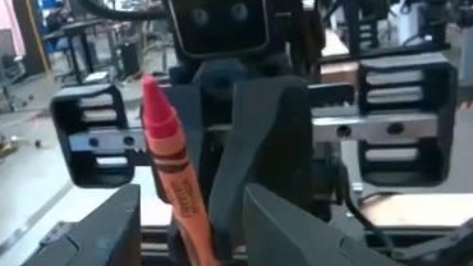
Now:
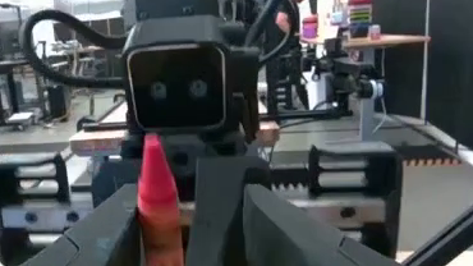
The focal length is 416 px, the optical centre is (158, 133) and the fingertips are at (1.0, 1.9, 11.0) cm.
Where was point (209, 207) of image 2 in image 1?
[243, 128]
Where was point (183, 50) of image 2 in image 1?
out of view
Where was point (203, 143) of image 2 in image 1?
[245, 66]
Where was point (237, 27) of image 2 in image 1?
out of view
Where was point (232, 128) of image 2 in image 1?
[276, 49]
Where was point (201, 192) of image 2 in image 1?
[238, 114]
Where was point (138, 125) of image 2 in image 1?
[184, 53]
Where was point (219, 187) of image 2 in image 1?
[256, 108]
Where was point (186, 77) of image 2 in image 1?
[226, 1]
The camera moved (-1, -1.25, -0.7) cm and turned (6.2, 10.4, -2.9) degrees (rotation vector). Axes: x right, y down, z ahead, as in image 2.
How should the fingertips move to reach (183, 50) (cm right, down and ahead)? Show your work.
In image 1: out of view, so can't triangulate
Depth by eye ≈ 18.1 cm
Right of the camera = (x - centre x) × depth / focal length = (183 - 158) × 18.1 / 416 = 1.1 cm
Down from the camera = (y - centre y) × depth / focal length = (50 - 133) × 18.1 / 416 = -3.6 cm
From the fingertips = (right, down, depth) - fingertips = (1.1, -3.6, 18.1) - (1.0, 1.9, 11.0) = (0.1, -5.5, 7.1) cm
Between the fingers? no
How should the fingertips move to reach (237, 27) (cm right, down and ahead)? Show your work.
In image 1: out of view, so can't triangulate
Depth by eye ≈ 18.6 cm
Right of the camera = (x - centre x) × depth / focal length = (237 - 158) × 18.6 / 416 = 3.5 cm
Down from the camera = (y - centre y) × depth / focal length = (27 - 133) × 18.6 / 416 = -4.7 cm
From the fingertips = (right, down, depth) - fingertips = (3.5, -4.7, 18.6) - (1.0, 1.9, 11.0) = (2.5, -6.6, 7.6) cm
Between the fingers? no
